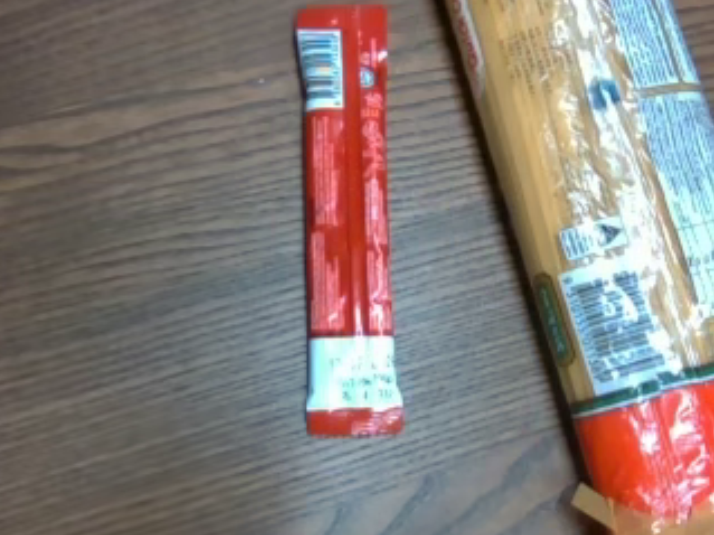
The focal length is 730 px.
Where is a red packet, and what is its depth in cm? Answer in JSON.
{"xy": [357, 401], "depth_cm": 25.0}
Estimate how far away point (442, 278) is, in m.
0.267
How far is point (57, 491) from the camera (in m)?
0.238
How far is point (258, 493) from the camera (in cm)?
24.8
